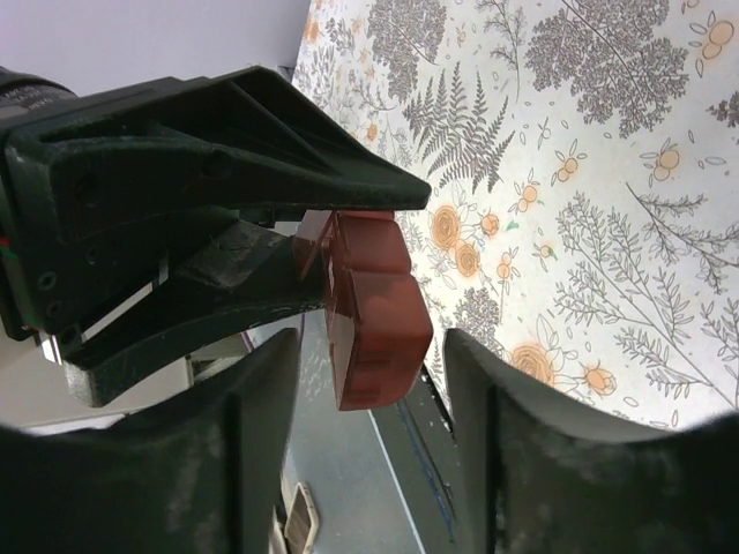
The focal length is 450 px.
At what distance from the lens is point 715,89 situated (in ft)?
0.717

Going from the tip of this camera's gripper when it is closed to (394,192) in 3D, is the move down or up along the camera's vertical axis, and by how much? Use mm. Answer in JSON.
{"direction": "up", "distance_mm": 50}

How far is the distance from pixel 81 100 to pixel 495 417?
12.7 centimetres

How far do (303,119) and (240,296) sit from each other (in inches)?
2.75

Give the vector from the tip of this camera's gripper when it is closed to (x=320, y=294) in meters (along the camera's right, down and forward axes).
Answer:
(-0.019, -0.014, 0.029)

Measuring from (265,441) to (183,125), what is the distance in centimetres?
9.5

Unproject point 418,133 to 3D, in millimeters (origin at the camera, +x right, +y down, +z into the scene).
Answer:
(43, -144, 437)

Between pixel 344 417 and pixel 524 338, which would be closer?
pixel 524 338

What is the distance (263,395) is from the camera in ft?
0.361

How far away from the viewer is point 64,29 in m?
0.640

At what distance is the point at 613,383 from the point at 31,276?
11.33 inches

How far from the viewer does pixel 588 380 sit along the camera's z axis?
28.7 cm

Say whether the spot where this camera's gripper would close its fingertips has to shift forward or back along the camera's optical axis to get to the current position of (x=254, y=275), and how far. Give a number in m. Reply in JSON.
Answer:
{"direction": "forward", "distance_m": 0.029}

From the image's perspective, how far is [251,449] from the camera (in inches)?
3.91

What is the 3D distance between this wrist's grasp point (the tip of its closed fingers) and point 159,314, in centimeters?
7.2

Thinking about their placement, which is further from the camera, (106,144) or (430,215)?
(430,215)

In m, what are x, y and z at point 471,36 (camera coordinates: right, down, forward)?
(0.080, -0.200, 0.366)

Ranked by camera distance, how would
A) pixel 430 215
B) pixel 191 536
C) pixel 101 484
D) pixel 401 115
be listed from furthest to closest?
pixel 401 115, pixel 430 215, pixel 191 536, pixel 101 484

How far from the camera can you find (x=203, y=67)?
750 millimetres

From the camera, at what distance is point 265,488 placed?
0.111 m

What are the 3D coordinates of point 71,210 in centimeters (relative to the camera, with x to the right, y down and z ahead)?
(-6.7, -1.6, 10.0)

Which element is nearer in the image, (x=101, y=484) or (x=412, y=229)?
(x=101, y=484)

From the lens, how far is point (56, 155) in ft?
0.301

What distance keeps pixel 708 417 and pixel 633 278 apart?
80 millimetres

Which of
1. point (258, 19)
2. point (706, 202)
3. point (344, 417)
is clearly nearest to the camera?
point (706, 202)

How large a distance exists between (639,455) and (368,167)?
13.7 centimetres

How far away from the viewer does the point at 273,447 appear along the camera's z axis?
0.119 m
